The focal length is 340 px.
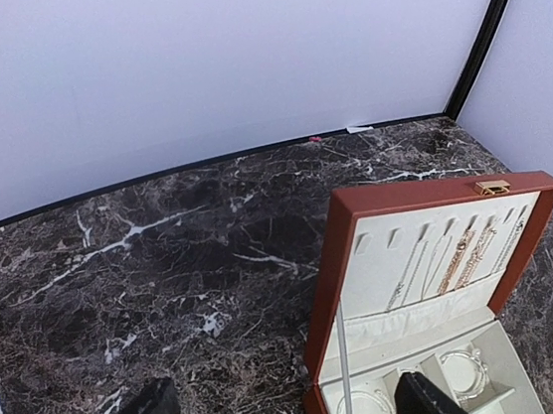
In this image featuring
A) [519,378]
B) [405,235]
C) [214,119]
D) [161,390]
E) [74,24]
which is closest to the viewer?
[161,390]

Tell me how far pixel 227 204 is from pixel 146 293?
168mm

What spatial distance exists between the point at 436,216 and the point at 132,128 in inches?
15.77

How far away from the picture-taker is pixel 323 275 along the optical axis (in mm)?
216

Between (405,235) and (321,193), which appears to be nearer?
(405,235)

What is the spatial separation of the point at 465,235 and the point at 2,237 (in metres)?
0.551

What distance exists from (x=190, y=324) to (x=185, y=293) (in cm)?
3.8

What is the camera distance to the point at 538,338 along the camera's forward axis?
0.362 metres

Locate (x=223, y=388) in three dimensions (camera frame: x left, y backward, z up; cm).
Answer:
(5.2, -29.8, -17.7)

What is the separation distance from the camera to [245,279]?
0.389m

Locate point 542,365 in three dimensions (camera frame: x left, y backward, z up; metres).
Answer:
(-0.364, -0.331, -0.216)

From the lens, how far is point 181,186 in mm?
480

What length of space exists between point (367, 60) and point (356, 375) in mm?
518

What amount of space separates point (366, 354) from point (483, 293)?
0.486 feet

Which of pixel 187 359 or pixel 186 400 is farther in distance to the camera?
pixel 187 359

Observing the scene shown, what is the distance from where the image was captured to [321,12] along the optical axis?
1.489 ft

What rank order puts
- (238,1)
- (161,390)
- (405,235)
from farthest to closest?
(238,1) > (405,235) > (161,390)

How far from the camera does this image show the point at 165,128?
0.470 m

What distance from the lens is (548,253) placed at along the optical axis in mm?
481

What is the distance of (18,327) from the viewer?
296 millimetres

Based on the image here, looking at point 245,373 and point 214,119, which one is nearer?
point 245,373

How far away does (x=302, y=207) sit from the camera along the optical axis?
0.479 meters

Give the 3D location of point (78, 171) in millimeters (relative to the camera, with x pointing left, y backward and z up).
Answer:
(287, -435, 53)
